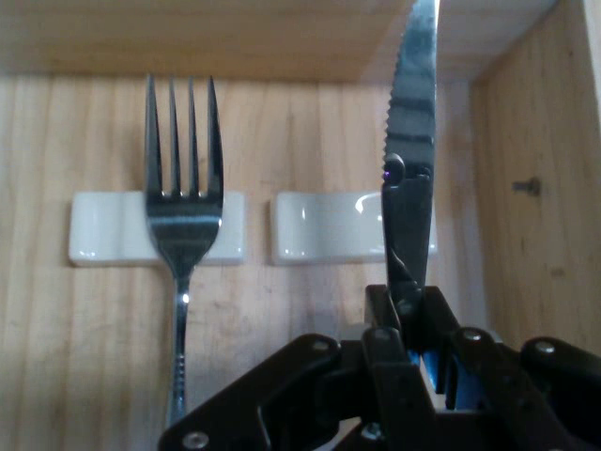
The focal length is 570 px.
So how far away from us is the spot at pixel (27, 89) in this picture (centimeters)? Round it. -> Roughly 28 centimeters from the viewpoint.
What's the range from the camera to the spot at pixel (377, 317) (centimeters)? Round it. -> Estimated at 16 centimeters.
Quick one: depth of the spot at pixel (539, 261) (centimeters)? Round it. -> 24 centimeters or so.
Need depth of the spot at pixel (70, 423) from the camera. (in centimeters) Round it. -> The camera is 24 centimeters from the spot at pixel (70, 423).
